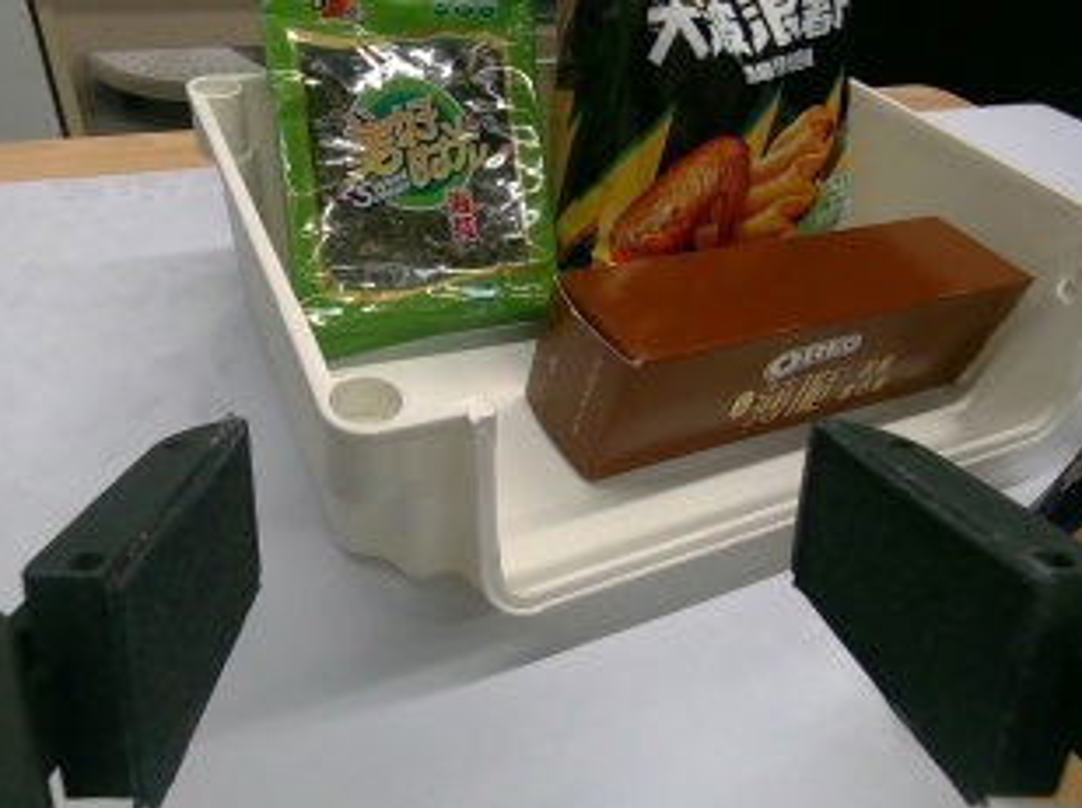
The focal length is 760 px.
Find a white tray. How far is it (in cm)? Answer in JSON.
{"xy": [456, 498], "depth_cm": 18.3}
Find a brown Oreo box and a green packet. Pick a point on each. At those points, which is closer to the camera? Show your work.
Brown Oreo box: at (730, 341), depth: about 23.3 cm
Green packet: at (400, 75), depth: about 28.2 cm
Depths: 23.3 < 28.2
Closer to the camera: brown Oreo box
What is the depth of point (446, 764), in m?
0.187
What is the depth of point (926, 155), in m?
0.320
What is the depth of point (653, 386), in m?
0.232
